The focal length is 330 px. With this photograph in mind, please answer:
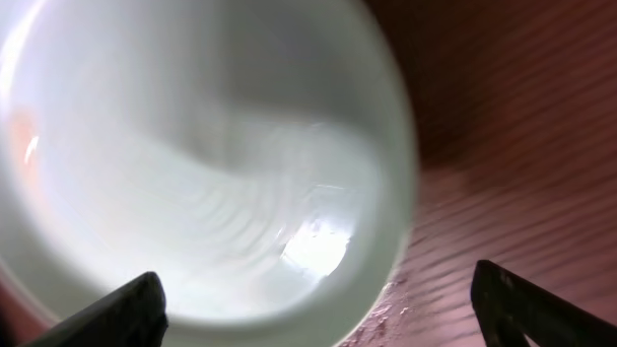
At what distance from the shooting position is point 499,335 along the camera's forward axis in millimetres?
83

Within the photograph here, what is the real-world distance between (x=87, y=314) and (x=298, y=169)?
0.246ft

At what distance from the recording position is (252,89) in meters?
0.12

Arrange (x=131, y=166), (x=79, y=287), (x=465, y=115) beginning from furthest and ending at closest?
(x=79, y=287) > (x=131, y=166) > (x=465, y=115)

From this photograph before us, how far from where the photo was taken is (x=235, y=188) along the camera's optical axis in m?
0.13

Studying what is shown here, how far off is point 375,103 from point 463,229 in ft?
0.19

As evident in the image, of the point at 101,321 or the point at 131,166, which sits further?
the point at 131,166

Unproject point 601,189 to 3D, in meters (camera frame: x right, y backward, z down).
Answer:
(0.098, -0.110, 0.005)

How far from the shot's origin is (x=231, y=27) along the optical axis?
11.2cm

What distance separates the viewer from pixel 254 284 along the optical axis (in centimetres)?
14.1

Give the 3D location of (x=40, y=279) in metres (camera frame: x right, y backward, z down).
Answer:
(-0.139, -0.168, 0.055)

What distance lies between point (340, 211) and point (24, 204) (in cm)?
14.6

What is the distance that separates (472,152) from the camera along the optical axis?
0.11 meters

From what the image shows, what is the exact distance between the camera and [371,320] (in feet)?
0.46

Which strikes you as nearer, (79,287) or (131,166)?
(131,166)

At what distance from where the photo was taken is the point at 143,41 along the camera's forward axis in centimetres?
11.8

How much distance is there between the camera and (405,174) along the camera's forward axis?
11.7 cm

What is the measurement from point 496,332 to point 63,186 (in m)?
0.17

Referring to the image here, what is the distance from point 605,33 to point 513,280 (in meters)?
0.08

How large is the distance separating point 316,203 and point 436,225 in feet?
0.15

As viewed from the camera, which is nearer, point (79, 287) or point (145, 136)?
point (145, 136)

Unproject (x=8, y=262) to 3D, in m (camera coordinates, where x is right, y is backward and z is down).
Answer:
(-0.154, -0.168, 0.046)

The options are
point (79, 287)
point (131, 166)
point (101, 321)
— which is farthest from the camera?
point (79, 287)
